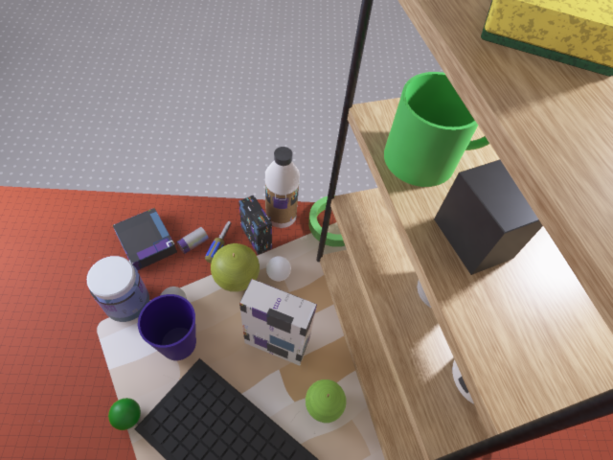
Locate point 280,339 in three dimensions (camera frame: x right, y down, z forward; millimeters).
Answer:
(-38, 158, 665)

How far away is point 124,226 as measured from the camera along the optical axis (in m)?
0.814

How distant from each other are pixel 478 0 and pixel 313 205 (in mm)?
552

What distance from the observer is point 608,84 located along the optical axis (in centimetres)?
30.2

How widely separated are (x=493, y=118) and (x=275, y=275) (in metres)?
0.544

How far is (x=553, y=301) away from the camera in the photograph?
41.0cm

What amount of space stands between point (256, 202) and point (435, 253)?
423 millimetres

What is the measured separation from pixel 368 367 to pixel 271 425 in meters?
0.170

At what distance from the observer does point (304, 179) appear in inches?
78.71

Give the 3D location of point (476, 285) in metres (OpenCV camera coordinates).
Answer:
(0.152, 0.049, 0.414)

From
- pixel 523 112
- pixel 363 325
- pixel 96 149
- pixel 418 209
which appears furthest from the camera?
pixel 96 149

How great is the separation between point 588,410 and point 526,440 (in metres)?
0.079

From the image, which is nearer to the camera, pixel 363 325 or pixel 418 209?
pixel 418 209

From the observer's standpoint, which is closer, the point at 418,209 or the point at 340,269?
the point at 418,209

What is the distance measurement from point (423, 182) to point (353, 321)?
357 millimetres

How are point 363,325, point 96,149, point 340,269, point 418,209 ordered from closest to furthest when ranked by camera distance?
point 418,209 → point 363,325 → point 340,269 → point 96,149

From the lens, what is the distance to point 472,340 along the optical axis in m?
0.385

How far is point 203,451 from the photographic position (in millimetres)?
640

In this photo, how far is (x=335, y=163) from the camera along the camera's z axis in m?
0.607

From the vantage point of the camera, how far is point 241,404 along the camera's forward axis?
677mm

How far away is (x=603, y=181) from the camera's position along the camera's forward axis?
25.6 cm

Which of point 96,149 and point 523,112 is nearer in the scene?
point 523,112

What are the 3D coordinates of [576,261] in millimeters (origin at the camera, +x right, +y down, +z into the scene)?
(139, 16, 238)
